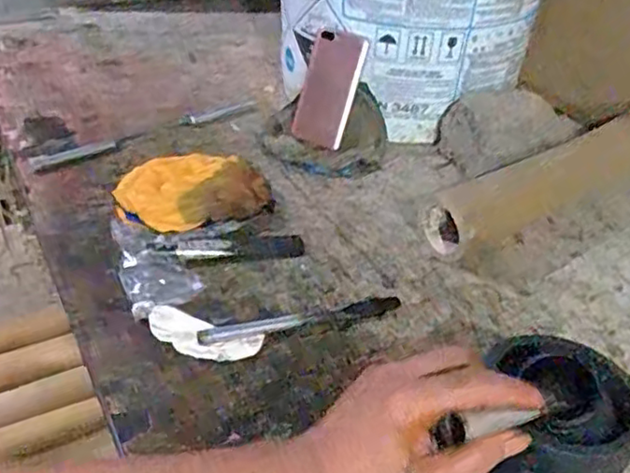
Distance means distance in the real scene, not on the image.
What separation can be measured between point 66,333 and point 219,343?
63.2 cm

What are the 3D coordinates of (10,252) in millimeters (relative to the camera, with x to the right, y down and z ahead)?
(-684, 37, 1459)

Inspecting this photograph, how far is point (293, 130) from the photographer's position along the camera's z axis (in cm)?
84.5

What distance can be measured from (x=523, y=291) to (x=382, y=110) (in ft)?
1.035

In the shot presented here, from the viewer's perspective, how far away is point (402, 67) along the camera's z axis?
806 millimetres

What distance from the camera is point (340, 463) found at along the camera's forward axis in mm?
338

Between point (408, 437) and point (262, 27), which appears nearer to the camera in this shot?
point (408, 437)

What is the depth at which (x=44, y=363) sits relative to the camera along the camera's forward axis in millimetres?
1074

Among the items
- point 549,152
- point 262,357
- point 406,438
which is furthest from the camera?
point 549,152

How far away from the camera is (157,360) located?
21.37 inches

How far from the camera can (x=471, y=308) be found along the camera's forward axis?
2.037ft

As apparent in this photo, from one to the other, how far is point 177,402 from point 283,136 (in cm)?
41.8

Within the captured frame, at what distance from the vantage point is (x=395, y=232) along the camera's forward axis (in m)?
0.713

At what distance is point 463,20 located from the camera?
0.771 m

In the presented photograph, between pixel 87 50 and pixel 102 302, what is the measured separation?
63.7 centimetres

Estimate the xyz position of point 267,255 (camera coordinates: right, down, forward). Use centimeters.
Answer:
(-4.7, 1.9, 65.1)

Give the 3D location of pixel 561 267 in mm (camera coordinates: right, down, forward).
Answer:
(255, 33, 674)

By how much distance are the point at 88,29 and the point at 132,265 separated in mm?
681

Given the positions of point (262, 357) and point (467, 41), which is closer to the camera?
point (262, 357)

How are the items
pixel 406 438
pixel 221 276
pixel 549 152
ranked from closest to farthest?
pixel 406 438
pixel 221 276
pixel 549 152

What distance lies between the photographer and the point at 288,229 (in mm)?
689

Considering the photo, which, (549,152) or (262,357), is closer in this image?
(262,357)

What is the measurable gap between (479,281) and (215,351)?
0.909 ft
